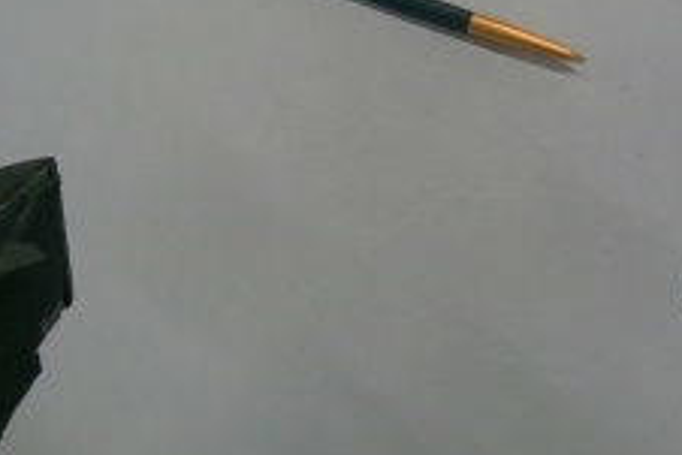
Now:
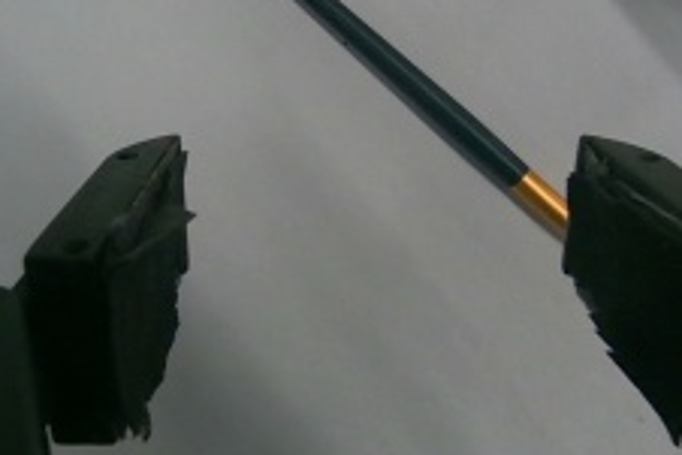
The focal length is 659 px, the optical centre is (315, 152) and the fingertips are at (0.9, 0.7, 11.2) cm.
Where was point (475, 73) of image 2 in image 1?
out of view
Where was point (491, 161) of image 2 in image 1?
[445, 19]
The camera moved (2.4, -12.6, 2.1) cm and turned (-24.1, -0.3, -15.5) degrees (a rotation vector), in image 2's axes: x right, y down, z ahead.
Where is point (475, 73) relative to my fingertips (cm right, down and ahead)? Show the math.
In image 1: out of view, so can't triangulate
Depth by eye ≈ 18.2 cm
Right of the camera = (x − centre x) × depth ÷ focal length = (475 − 315) × 18.2 ÷ 659 = 4.4 cm
Down from the camera = (y − centre y) × depth ÷ focal length = (73 − 152) × 18.2 ÷ 659 = -2.2 cm
From the fingertips = (right, down, depth) − fingertips = (4.4, -2.2, 18.2) − (0.9, 0.7, 11.2) = (3.5, -2.9, 7.0) cm
If I closed now, would that point be between the fingertips? no
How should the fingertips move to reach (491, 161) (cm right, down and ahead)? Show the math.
In image 1: (445, 19)
Lens distortion: small
With the camera's turn undone = (445, 19) rotated by (24.1, 0.3, 15.5) degrees = (552, -262)
Disparity in y = -262 − 161 = -423 px
Pixels from centre = -262 − 152 = -414 px
Depth = (focal length × move down − pixels from centre × move ahead) ÷ disparity = (659 × (-12.6) − (-414) × 2.1) ÷ (-423) = (-8303.4 − (-869.4)) ÷ (-423) = -7434 ÷ (-423) = 17.6 cm
Right of the camera = (x − centre x) × depth ÷ focal length = (491 − 315) × 17.6 ÷ 659 = 4.7 cm
Down from the camera = (y − centre y) × depth ÷ focal length = (161 − 152) × 17.6 ÷ 659 = 0.2 cm
From the fingertips = (right, down, depth) − fingertips = (4.7, 0.2, 17.6) − (0.9, 0.7, 11.2) = (3.8, -0.5, 6.4) cm
If I closed now, would that point be between the fingertips? no
